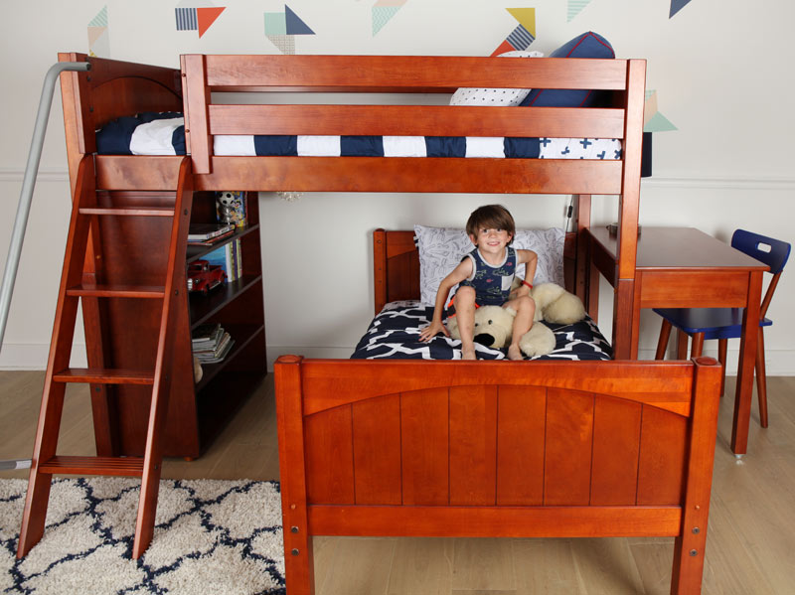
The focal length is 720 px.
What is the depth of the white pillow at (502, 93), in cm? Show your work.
Edge pixels: (449, 104), (543, 54)
Real size ≈ 33.0 cm
Apparent size = √((543 - 449)² + (104 - 54)²) = 106 px
Distance = focal length · real size / apparent size = 720 · 33.0 / 106 = 224.2 cm
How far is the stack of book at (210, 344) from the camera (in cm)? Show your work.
Edge pixels: (191, 341), (234, 341)
Real size ≈ 17.7 cm
Apparent size = 234 - 191 = 43 px
Distance = focal length · real size / apparent size = 720 · 17.7 / 43 = 296.4 cm
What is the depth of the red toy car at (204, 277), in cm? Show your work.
Edge pixels: (187, 277), (226, 277)
Real size ≈ 16.3 cm
Apparent size = 226 - 187 = 39 px
Distance = focal length · real size / apparent size = 720 · 16.3 / 39 = 300.9 cm
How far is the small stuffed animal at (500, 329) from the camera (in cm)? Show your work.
Edge pixels: (447, 318), (556, 345)
Real size ≈ 40.3 cm
Apparent size = √((556 - 447)² + (345 - 318)²) = 112 px
Distance = focal length · real size / apparent size = 720 · 40.3 / 112 = 259.1 cm
